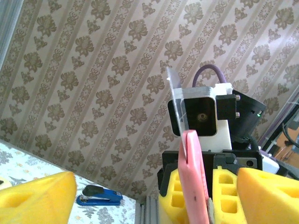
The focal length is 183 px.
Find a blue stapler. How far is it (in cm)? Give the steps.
Position in the image: (99, 195)
Edge pixels: (79, 195), (121, 195)
Size in the image = 121 - 79 = 42 px
Physical size ~ 14.1 cm
Distance = focal length * physical size / size in the image = 183 * 14.1 / 42 = 61.4 cm
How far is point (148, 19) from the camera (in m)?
0.615
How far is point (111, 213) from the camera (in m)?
0.589
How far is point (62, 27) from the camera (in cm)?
61.9
